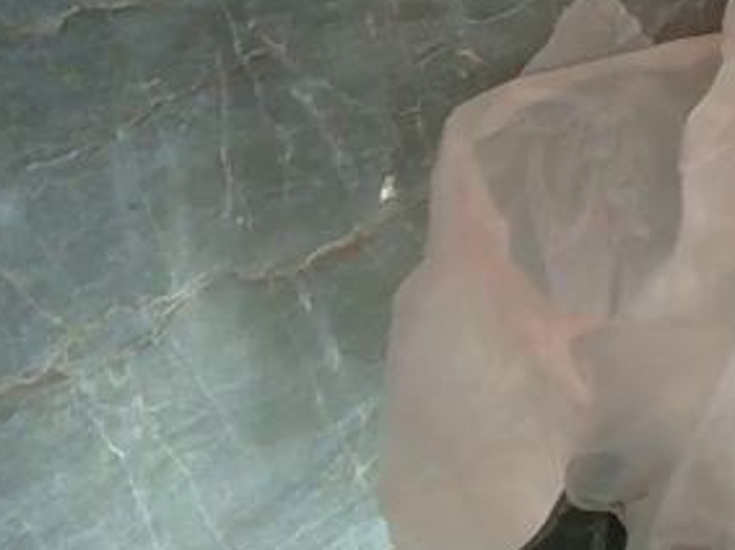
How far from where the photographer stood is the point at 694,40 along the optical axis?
0.261 metres

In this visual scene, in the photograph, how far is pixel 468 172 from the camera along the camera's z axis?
0.784 ft

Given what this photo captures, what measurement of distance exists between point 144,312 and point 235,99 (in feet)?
0.134

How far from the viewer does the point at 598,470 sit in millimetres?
123

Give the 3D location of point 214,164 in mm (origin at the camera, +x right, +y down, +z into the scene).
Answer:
(-25, -19, 211)

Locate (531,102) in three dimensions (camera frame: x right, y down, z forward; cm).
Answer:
(3.5, -3.7, 24.2)

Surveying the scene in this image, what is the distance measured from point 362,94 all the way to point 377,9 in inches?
0.64

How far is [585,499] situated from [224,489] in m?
0.132

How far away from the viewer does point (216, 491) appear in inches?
9.21

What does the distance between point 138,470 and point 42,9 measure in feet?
0.279

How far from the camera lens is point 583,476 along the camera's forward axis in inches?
4.80

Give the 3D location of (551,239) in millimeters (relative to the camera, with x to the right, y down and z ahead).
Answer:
(41, -8, 251)

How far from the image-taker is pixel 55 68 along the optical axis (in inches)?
7.58

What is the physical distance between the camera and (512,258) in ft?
0.805

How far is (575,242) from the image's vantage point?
25.4 centimetres

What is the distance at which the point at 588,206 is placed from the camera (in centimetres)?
25.4

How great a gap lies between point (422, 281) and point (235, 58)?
0.063m

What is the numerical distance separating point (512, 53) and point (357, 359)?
2.83 inches
